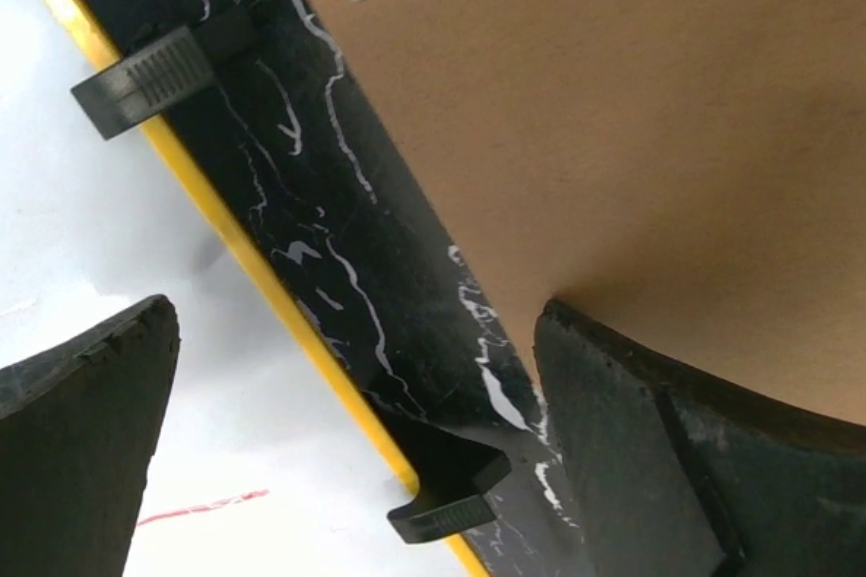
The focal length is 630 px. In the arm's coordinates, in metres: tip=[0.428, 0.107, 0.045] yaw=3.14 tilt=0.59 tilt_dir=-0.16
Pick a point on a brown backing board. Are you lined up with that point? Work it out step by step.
Brown backing board: pixel (671, 59)
Going straight down, the gripper lands at: (413, 239)
Offset right in the image ≈ 0.044 m
Offset up in the image ≈ 0.068 m
Image right, in the arm's axes = (cos(yaw), sin(yaw)) = (cos(3.14), sin(3.14)) = (-1.000, 0.002)
Image up, in the arm's axes = (-sin(yaw), cos(yaw)) = (-0.002, -1.000)
Move = offset right * image right + offset up * image up = 0.044 * (-1.000, 0.002) + 0.068 * (-0.002, -1.000) = (-0.044, -0.068) m
New position = tip + move = (0.428, 0.107) + (-0.044, -0.068) = (0.384, 0.039) m
Length of the move = sqrt((-0.044)^2 + (-0.068)^2) = 0.081 m
Lined up (within 0.02 m)? 0.081 >= 0.02, so no
